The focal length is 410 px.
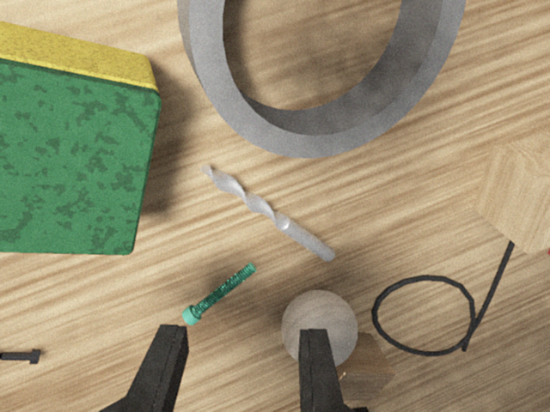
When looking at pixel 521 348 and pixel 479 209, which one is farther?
pixel 521 348

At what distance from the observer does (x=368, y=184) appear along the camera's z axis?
0.209 m

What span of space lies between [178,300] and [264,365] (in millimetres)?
94

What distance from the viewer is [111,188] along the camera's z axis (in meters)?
0.120

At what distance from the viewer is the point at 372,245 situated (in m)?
0.238

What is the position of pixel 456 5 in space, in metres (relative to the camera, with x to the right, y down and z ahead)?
(0.062, -0.068, 0.140)

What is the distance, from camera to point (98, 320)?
20.2 centimetres

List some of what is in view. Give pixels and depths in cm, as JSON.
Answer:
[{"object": "block", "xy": [364, 370], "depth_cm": 25.6}, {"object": "bolt", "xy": [215, 295], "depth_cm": 21.0}, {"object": "cube", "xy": [518, 191], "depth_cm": 21.2}, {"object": "ball", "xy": [320, 316], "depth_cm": 21.3}]

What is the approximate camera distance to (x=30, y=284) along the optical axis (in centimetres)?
17.7

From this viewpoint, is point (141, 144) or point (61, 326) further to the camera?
point (61, 326)

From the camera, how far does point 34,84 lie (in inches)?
3.87

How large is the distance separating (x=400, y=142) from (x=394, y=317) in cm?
14.7

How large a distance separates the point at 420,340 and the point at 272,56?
0.265 m

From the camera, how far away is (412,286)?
0.277m

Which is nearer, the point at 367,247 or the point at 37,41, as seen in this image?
the point at 37,41

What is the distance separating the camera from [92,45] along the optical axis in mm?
127

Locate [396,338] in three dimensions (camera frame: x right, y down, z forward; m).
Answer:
(0.093, 0.101, 0.313)

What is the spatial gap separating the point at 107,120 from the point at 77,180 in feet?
0.067
